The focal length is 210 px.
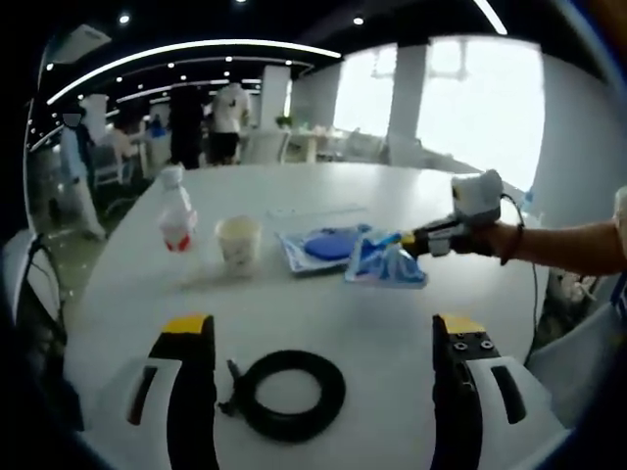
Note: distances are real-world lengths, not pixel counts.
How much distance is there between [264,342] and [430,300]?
265mm

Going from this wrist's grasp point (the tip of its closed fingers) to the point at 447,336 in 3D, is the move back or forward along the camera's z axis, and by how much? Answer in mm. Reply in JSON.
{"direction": "back", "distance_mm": 49}

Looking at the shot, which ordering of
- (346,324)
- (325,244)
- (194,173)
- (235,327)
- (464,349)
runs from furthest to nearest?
(194,173) > (325,244) > (346,324) > (235,327) > (464,349)

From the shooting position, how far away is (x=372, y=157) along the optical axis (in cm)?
260.5

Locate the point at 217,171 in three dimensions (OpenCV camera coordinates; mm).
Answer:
(-471, -258, 823)

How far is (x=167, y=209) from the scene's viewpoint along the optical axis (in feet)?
0.704

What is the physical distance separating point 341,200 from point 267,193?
23.2cm

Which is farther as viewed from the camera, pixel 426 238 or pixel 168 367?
pixel 426 238

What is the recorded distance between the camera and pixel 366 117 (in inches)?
132.10

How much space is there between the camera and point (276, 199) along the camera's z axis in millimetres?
594

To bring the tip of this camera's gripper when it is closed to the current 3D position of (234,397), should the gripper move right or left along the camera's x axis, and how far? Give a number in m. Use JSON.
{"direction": "left", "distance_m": 0.081}

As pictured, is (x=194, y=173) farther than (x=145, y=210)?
Yes

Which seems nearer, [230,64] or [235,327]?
[235,327]

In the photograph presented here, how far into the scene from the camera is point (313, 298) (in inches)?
11.39

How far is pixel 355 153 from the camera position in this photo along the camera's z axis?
105.70 inches

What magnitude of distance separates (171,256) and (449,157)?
267.5cm

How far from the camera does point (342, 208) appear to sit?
0.591 meters

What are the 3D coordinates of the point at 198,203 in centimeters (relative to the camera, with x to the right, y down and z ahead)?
(-36.0, -7.7, 52.6)

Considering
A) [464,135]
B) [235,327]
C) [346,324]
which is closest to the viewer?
[235,327]

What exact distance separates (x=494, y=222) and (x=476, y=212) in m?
0.042

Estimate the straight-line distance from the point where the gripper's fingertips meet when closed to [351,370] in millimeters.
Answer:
134

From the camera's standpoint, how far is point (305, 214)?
524 mm

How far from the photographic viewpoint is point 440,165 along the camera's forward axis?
2186mm

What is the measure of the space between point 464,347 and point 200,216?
54.6 centimetres

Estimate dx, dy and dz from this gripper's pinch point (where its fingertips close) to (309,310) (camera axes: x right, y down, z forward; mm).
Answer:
(-15, 60, 143)

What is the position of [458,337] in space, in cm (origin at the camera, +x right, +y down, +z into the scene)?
(6.4, 5.1, 7.2)

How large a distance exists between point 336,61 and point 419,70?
252.6 centimetres
